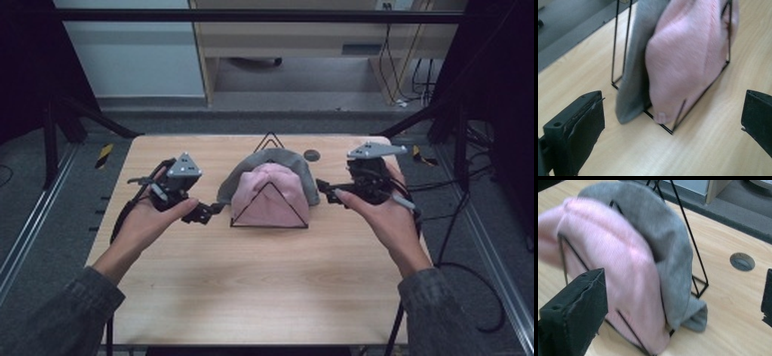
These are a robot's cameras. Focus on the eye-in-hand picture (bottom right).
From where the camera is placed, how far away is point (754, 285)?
34.3 centimetres

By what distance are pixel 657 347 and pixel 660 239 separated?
15.3 centimetres

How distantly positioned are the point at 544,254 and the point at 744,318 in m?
0.29

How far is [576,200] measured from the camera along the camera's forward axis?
175mm

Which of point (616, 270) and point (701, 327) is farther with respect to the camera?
point (701, 327)

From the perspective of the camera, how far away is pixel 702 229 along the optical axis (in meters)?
0.44

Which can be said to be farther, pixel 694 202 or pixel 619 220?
pixel 694 202

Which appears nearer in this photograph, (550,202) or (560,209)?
(560,209)

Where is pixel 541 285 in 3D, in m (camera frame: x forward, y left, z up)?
(0.358, 0.201, -0.030)

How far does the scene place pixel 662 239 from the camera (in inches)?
7.85

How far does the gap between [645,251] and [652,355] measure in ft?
0.53

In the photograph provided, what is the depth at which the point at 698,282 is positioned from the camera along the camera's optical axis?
0.35 meters

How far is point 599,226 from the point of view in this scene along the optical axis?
17.4 centimetres

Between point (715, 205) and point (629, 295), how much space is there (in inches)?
59.02

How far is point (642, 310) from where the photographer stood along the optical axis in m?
0.20

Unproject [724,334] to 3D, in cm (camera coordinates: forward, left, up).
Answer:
(28.9, -10.5, -10.0)

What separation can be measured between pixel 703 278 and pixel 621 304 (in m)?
0.20

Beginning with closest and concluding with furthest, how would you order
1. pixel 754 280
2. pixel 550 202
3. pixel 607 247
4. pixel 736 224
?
pixel 607 247 → pixel 754 280 → pixel 550 202 → pixel 736 224

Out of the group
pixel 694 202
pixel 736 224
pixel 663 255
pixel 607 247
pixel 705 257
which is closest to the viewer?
pixel 607 247

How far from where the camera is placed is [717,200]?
5.083ft

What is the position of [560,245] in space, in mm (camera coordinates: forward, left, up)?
(186, 88, 21)

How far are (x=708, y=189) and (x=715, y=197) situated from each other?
18.6 cm

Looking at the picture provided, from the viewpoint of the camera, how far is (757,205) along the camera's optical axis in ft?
4.87
